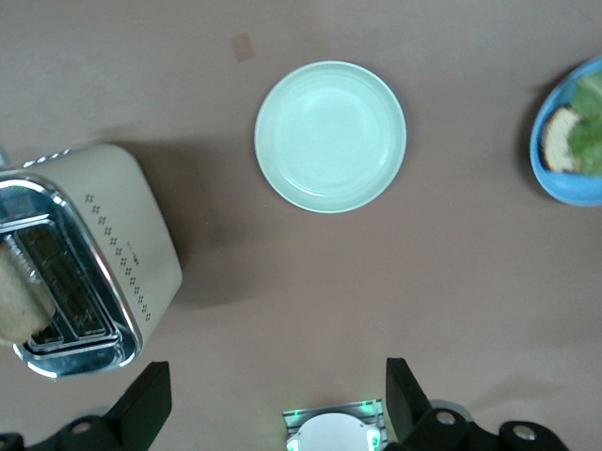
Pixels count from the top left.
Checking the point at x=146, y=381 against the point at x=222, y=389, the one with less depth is the point at x=146, y=381.
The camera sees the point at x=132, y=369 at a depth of 67.4 cm.
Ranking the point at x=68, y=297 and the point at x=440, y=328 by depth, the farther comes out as the point at x=440, y=328.
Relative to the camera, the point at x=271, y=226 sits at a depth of 55.8 cm.
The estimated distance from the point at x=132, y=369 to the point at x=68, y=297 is 33.4 cm.
